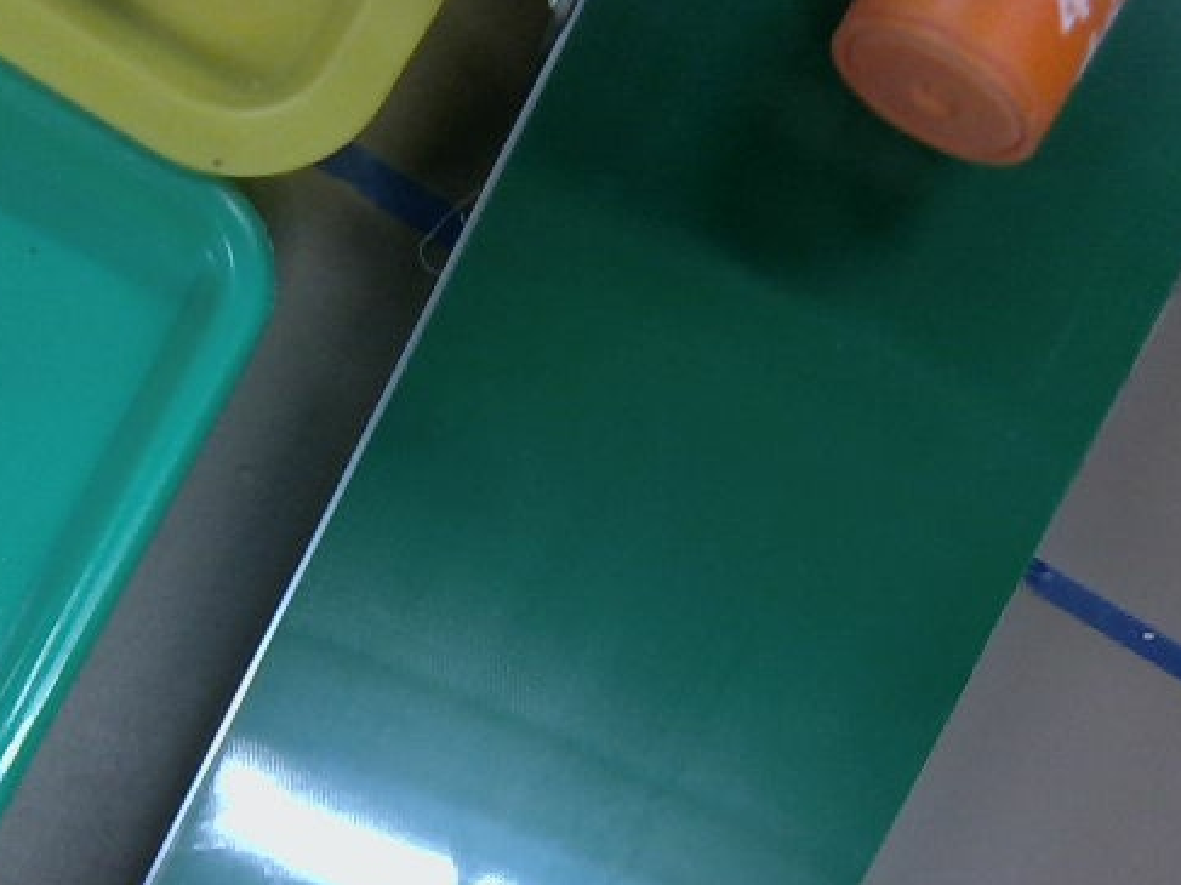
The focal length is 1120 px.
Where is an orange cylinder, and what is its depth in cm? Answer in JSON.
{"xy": [971, 61], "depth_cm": 18.0}
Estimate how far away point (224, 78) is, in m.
0.265
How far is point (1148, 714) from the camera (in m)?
0.366
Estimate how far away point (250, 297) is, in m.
0.259
